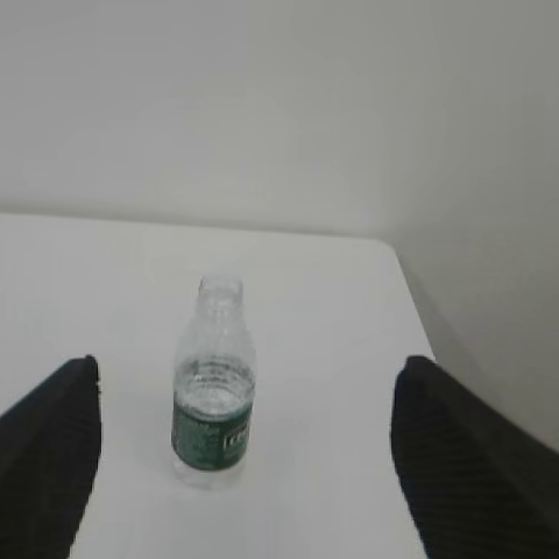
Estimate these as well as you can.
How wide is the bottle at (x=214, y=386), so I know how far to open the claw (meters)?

0.059m.

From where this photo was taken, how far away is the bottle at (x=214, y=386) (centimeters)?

39.6cm.

